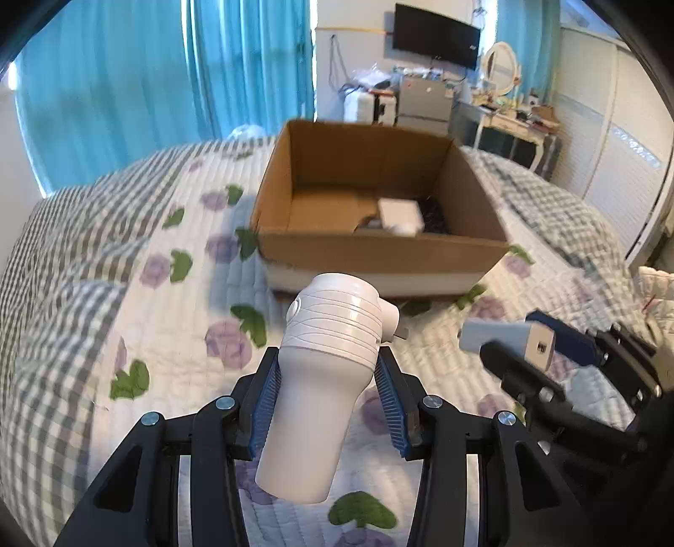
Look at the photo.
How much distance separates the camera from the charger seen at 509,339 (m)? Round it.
Approximately 0.11 metres.
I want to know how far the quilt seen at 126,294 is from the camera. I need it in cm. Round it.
Approximately 19 centimetres.
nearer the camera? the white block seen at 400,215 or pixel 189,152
The white block seen at 400,215.
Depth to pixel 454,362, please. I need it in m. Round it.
Approximately 0.23 metres.
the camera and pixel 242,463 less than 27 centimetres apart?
Yes.
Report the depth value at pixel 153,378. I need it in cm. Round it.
Approximately 16 centimetres.
